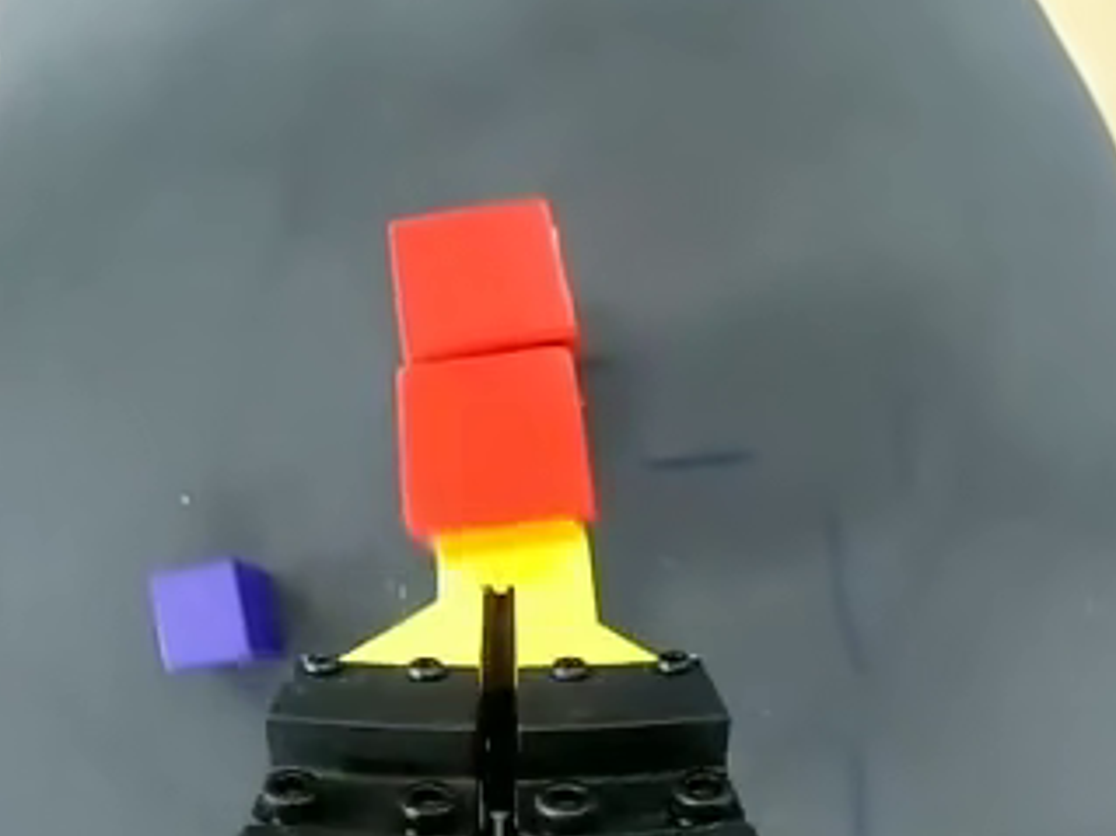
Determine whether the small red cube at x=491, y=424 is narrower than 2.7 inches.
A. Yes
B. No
A.
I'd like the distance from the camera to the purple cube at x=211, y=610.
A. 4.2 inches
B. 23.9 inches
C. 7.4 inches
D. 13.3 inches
C.
